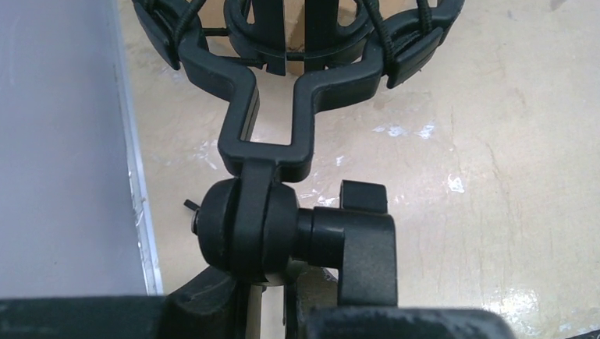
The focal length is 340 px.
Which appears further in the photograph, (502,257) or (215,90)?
(502,257)

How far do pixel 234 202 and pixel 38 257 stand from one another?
0.244 m

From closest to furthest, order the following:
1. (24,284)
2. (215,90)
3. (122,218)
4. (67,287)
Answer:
(215,90) < (24,284) < (67,287) < (122,218)

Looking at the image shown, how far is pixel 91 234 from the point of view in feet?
1.000

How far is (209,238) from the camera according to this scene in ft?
0.243

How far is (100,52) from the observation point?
39.5cm

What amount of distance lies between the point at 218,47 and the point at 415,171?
0.271 m

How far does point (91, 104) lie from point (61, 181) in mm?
112

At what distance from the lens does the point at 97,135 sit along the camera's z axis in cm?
35.2

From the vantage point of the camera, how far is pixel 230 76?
106mm

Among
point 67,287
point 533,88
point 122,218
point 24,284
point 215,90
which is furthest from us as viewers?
point 533,88

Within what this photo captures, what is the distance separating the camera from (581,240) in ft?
1.208

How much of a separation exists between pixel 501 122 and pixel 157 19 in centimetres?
39.5

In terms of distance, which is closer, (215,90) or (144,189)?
(215,90)

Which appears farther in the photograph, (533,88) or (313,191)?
(533,88)

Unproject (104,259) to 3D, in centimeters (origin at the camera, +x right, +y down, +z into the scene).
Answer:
(-18.7, 8.7, 31.4)

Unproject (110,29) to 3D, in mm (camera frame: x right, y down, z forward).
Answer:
(-233, -173, 410)

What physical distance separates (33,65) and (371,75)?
0.314 metres

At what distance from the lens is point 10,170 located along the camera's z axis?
23.4 centimetres

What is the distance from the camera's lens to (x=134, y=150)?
0.379 meters

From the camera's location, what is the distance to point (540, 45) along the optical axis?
0.417m

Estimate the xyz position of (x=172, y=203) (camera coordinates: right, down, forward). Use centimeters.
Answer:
(-14.1, 3.8, 36.6)

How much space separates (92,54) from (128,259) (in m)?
0.238
